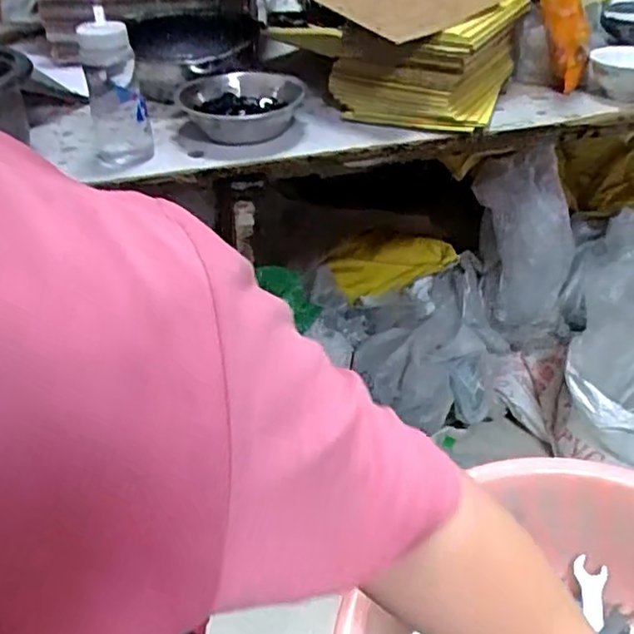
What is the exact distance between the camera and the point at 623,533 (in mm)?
559

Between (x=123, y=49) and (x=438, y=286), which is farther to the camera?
(x=438, y=286)

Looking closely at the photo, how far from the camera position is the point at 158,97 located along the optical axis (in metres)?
1.010

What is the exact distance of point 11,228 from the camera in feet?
0.512

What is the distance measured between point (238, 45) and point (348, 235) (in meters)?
0.701

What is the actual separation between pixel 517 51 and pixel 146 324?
1.050m

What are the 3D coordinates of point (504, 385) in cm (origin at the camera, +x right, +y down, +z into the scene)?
(41.8, 15.3, 141.4)

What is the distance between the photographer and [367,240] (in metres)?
1.647

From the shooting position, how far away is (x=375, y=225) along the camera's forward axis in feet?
5.266

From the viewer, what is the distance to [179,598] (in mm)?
178

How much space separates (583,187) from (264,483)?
1.664 metres

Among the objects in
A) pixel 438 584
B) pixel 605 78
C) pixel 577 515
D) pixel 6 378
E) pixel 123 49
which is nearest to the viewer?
pixel 6 378

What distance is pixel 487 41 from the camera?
104.6 centimetres

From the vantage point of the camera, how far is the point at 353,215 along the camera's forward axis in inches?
64.21

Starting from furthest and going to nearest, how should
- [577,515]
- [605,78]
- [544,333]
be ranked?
[544,333] → [605,78] → [577,515]

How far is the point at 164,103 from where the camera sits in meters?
1.007

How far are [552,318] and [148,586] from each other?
1410mm

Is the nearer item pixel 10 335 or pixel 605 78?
pixel 10 335

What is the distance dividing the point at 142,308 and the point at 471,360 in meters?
1.211

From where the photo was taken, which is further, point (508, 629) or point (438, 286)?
point (438, 286)

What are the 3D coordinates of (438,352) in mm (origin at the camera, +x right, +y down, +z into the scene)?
(254, 74, 1324)

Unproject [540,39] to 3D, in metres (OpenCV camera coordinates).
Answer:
(0.366, -0.454, 1.040)

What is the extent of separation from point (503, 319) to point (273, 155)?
781mm
